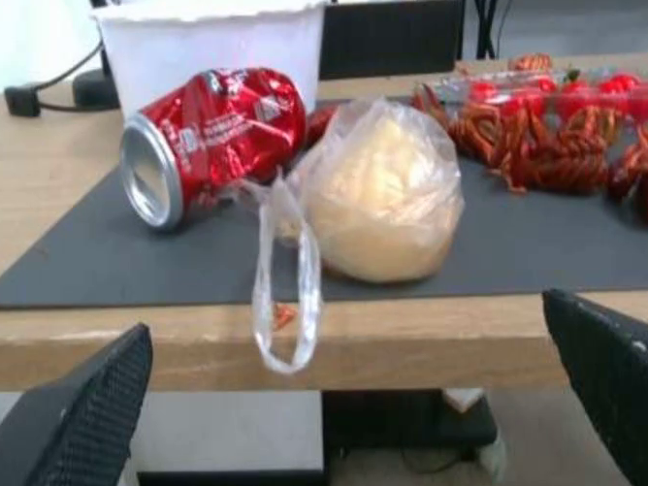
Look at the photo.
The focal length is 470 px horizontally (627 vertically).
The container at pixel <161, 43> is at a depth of 379 mm.
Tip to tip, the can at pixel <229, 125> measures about 141 mm.
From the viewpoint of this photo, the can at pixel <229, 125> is 325 mm away.
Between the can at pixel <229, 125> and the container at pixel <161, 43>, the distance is 106 mm.
